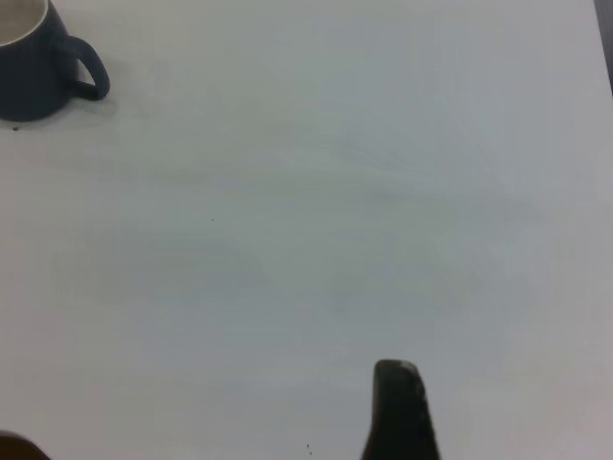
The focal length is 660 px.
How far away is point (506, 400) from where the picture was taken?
46.5 centimetres

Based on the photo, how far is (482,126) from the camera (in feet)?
1.885

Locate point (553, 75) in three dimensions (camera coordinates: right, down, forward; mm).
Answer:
(221, -139, 606)

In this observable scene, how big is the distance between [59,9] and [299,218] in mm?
308

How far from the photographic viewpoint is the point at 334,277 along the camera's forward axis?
50.0 cm

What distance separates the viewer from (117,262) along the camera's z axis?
19.54 inches

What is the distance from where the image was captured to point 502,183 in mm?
548

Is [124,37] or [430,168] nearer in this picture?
[430,168]

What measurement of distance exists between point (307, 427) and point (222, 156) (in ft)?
0.746

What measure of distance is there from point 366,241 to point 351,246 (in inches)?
0.48

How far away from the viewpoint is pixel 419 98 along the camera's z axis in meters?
0.586

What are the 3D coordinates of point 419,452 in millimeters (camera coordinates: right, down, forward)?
(16, 31, 95)

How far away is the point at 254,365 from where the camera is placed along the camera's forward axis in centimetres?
46.6

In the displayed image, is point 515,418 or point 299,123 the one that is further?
point 299,123

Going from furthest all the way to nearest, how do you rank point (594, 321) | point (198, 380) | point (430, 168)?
1. point (430, 168)
2. point (594, 321)
3. point (198, 380)

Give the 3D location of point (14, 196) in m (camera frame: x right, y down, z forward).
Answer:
(-0.228, -0.026, 0.517)

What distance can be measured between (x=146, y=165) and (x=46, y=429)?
0.697 ft

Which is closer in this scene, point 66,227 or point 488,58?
point 66,227

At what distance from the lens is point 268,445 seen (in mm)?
441

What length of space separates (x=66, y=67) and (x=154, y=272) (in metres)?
0.179

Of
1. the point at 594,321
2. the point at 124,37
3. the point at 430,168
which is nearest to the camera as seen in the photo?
the point at 594,321

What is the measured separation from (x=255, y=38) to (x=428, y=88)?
0.163m

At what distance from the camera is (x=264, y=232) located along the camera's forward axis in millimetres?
515
